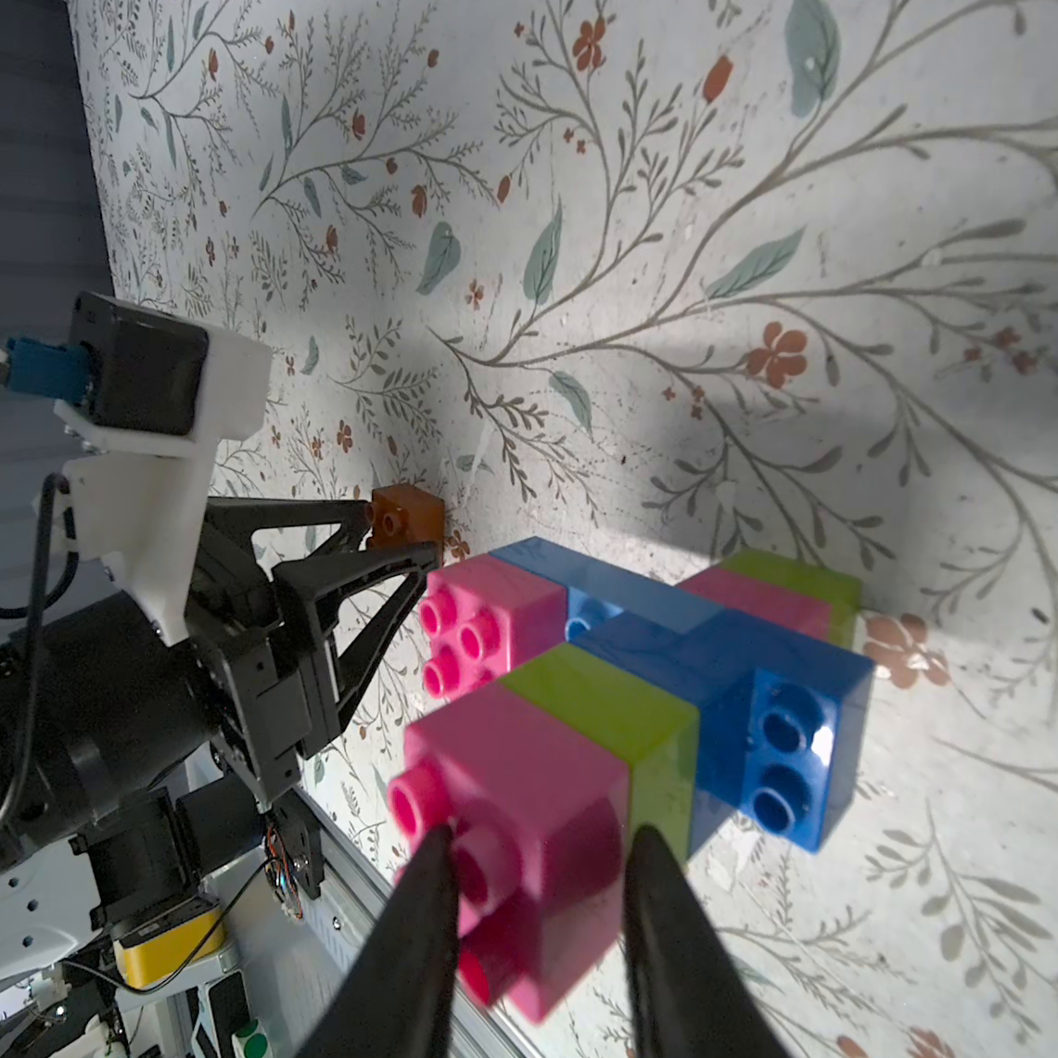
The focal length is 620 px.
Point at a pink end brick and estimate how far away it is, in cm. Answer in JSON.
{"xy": [494, 610], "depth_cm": 14.3}
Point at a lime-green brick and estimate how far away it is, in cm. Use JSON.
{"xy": [636, 721], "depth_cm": 10.2}
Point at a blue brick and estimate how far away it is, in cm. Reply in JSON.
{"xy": [605, 591], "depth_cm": 14.8}
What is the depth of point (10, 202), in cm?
58.0
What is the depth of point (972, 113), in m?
0.127
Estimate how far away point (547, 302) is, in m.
0.217
